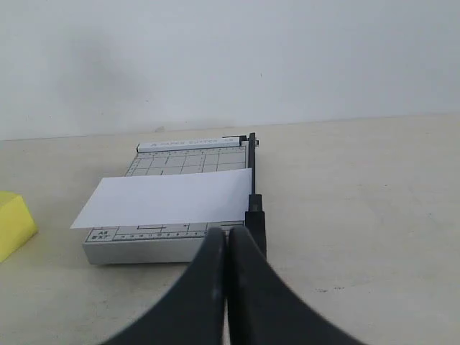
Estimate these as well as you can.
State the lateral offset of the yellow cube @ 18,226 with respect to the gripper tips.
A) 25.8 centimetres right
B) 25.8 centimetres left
B) 25.8 centimetres left
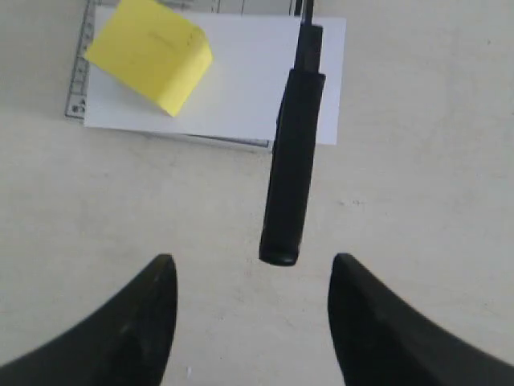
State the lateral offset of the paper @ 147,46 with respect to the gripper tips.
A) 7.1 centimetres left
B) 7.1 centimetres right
A) 7.1 centimetres left
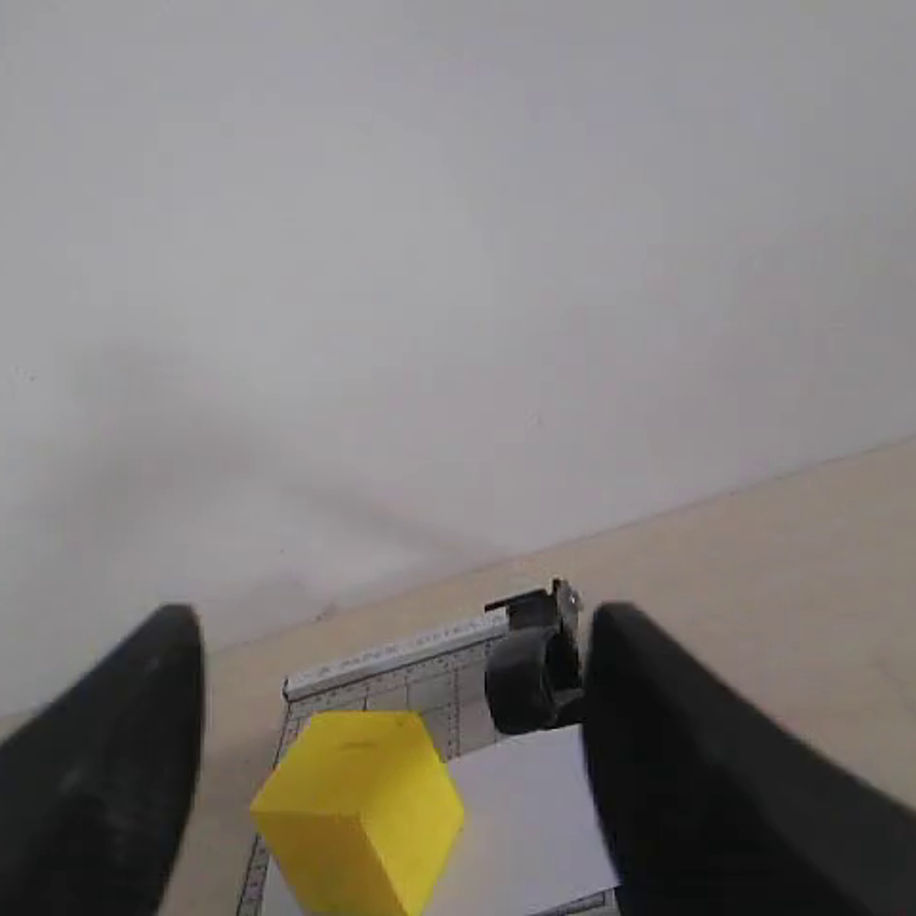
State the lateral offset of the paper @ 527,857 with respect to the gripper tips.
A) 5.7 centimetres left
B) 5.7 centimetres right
B) 5.7 centimetres right
